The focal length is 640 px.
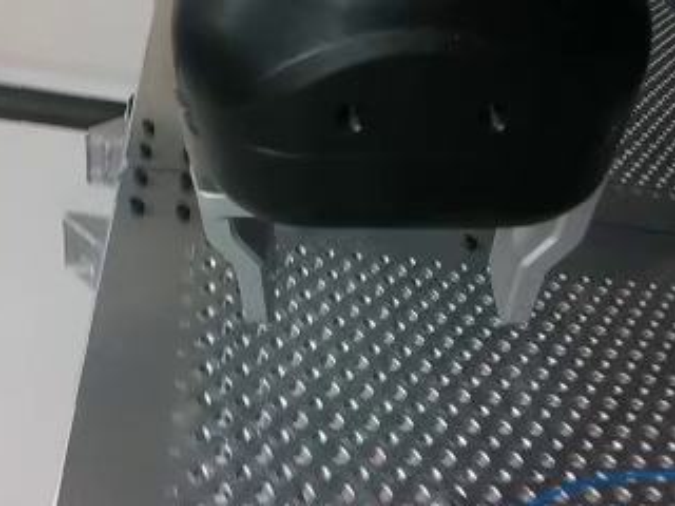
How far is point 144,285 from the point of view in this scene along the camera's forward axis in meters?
0.383

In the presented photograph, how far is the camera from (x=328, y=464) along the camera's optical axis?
32.6 cm

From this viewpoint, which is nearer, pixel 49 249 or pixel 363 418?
pixel 363 418

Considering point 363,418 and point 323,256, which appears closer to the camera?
point 363,418

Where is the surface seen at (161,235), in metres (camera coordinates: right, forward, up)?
(-0.114, 0.416, 0.012)

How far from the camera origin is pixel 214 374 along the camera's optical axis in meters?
0.349

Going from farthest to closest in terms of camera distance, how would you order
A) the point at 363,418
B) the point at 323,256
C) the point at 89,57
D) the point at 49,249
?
the point at 89,57
the point at 323,256
the point at 49,249
the point at 363,418

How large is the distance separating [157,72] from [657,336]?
1.458 ft

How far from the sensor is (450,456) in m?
0.349

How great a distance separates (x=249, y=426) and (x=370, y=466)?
2.60 inches

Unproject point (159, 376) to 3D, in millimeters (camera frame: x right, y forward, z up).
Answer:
(-95, 341, -66)

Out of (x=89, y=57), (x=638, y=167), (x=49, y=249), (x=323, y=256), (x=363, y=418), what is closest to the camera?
(x=363, y=418)

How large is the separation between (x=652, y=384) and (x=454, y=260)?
155 mm

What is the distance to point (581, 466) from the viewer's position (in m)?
0.364

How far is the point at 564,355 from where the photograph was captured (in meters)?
0.425

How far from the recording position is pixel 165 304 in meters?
0.376

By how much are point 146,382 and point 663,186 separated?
20.47 inches

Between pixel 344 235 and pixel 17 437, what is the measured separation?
9.56 inches

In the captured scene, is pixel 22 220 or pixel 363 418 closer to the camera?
pixel 363 418

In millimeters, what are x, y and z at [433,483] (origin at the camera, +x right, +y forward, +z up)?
(50, 332, -121)

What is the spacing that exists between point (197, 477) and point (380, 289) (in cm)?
17.7

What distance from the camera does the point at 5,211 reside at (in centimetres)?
40.7

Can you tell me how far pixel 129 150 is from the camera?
1.528ft
